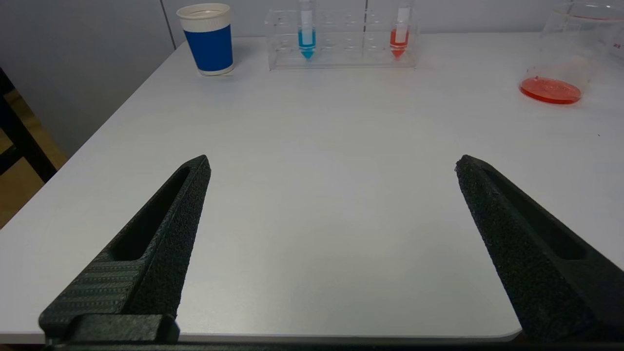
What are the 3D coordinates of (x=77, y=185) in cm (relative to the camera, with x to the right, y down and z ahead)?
(-23.6, 1.2, 31.7)

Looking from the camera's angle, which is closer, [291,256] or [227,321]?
[227,321]

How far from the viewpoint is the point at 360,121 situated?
0.390 metres

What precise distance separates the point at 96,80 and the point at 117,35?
14.2 cm

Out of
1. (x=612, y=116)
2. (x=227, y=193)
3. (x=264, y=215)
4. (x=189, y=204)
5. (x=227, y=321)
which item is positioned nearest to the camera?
(x=189, y=204)

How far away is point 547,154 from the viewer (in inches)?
13.07

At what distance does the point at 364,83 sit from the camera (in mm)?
470

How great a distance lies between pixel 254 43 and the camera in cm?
62.6

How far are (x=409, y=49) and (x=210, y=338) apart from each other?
0.485 meters

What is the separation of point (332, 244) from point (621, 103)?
444 millimetres

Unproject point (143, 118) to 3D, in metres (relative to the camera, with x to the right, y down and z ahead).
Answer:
(-0.218, -0.072, 0.413)

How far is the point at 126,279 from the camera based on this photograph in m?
0.069

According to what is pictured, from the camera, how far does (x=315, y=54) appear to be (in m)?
0.518

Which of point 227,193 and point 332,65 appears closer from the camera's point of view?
point 227,193

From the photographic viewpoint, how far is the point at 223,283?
0.755 ft

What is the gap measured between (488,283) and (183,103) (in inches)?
16.43

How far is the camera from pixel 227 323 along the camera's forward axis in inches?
8.19

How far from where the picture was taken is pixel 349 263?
23.9cm

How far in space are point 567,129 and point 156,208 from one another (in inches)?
17.75

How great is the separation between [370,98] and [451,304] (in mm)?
295

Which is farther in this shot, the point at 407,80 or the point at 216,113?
the point at 407,80

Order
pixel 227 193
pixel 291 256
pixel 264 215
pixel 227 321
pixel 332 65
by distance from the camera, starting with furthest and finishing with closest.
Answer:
pixel 332 65 → pixel 227 193 → pixel 264 215 → pixel 291 256 → pixel 227 321

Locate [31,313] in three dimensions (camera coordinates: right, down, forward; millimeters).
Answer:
(-193, 97, 217)
